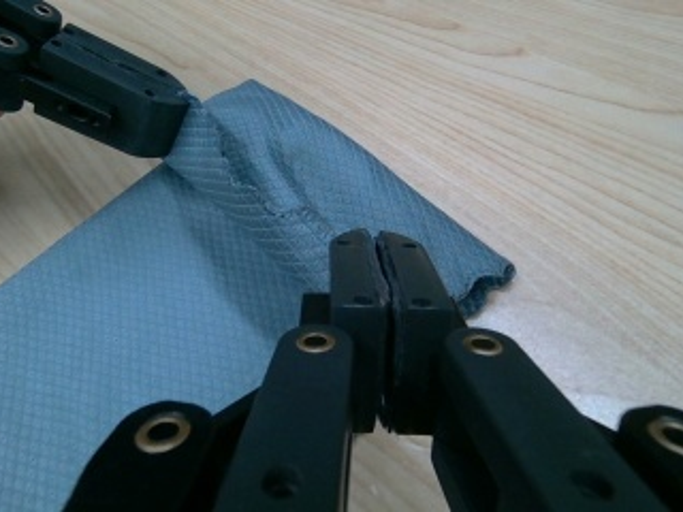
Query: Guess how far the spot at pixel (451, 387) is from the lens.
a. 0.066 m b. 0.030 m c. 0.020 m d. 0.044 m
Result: a
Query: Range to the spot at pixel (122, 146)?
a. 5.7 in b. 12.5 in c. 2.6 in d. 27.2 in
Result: a
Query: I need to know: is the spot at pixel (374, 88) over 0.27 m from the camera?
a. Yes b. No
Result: b
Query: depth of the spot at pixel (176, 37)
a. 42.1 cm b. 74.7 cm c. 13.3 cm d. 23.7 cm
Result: d
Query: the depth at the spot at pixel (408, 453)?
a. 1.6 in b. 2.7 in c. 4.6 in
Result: c
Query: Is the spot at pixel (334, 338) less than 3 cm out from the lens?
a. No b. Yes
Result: a
